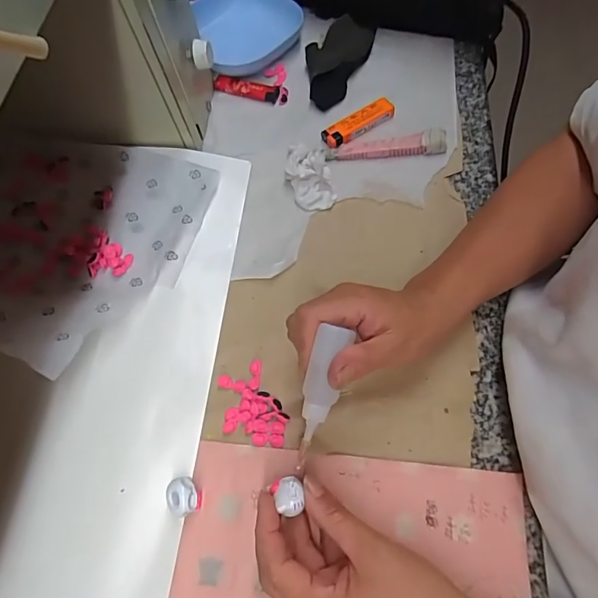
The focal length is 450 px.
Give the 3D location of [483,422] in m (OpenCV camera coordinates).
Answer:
(0.142, 0.094, 0.341)

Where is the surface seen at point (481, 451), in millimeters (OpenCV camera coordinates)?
(136, 114, 332)

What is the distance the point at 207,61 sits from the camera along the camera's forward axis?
1.395ft

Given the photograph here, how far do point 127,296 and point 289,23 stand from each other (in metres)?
0.403

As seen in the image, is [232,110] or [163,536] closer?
[163,536]

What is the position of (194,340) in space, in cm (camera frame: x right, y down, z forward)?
(-8.8, 3.4, 37.9)

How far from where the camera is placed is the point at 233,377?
14.50 inches

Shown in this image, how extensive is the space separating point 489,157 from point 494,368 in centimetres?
21.7

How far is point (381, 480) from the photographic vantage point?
328mm

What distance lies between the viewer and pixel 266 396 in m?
0.357

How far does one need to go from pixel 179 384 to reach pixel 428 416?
0.650 ft

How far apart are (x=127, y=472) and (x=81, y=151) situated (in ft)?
1.027

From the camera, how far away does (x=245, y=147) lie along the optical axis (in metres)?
0.467

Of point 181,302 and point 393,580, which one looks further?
point 181,302

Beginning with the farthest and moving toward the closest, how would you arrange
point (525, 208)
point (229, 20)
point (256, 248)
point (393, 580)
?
point (229, 20) > point (256, 248) > point (525, 208) > point (393, 580)

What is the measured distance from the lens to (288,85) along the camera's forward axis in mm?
499

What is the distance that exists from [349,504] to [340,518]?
42mm

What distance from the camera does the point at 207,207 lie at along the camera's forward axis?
1.384 feet

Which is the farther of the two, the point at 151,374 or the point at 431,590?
the point at 151,374

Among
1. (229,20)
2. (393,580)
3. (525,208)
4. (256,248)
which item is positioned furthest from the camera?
(229,20)

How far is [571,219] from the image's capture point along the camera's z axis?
349mm

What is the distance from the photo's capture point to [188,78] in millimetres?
482

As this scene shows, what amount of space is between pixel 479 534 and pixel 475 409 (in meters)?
0.085
